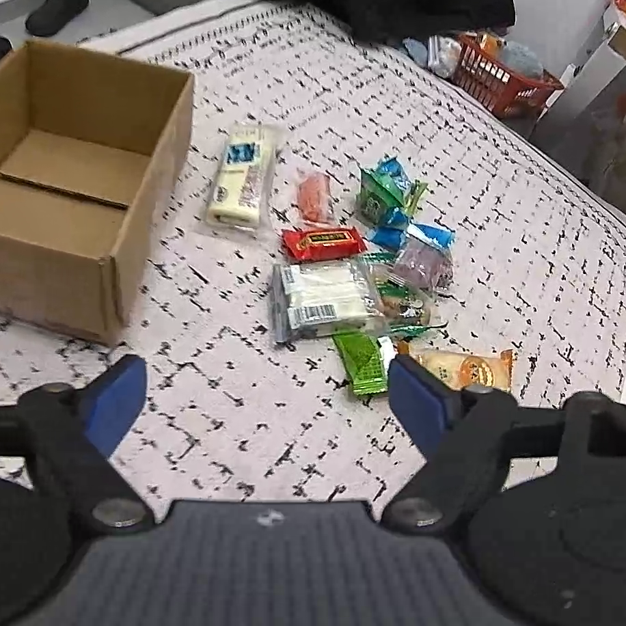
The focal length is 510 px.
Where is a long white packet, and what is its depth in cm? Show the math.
Location: (243, 179)
Opposite edges: (219, 170), (270, 181)
Size in the image = √((270 − 219)² + (181 − 170)²) = 52 px
Physical size ≈ 4.5 cm
Distance from the camera = focal length × physical size / size in the image = 510 × 4.5 / 52 = 44.1 cm
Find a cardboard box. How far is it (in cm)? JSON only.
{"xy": [14, 257], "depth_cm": 25.4}
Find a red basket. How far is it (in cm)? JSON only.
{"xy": [503, 73], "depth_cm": 65.8}
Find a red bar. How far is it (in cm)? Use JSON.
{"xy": [322, 242], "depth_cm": 41.2}
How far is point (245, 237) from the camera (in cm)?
42.0
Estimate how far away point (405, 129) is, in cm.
57.6
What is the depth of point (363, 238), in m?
0.430
